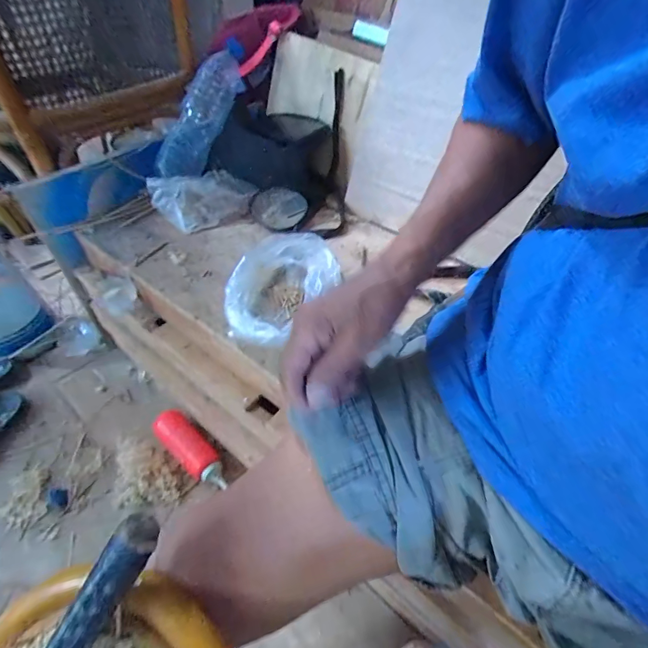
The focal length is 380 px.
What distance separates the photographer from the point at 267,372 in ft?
1.498

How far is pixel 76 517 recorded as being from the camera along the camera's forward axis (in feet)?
1.944

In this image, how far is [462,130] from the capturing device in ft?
0.995

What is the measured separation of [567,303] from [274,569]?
274mm

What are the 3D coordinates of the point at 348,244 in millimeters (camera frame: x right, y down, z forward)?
(42, -136, 639)

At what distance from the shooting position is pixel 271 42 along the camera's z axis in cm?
70.8

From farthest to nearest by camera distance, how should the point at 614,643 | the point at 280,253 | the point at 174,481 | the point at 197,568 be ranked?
the point at 174,481, the point at 280,253, the point at 197,568, the point at 614,643

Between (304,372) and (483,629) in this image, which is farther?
(483,629)

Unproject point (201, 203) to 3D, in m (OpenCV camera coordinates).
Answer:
(-0.212, -0.209, 0.651)

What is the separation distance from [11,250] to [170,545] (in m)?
1.233

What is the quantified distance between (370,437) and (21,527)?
0.622m

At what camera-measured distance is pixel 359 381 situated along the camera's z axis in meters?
0.298

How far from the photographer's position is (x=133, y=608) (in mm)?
267

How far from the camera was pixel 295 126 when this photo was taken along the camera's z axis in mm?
706

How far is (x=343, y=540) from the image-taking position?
0.287m

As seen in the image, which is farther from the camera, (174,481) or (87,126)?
(87,126)

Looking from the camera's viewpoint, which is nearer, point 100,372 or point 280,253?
point 280,253

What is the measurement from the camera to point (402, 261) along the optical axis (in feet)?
0.900

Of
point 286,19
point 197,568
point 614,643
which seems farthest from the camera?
point 286,19

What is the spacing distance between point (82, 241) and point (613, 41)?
0.685 metres

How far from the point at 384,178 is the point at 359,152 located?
6.9 centimetres

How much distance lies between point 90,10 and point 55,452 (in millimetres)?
771

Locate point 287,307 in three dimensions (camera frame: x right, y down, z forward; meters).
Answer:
(-0.051, -0.023, 0.529)
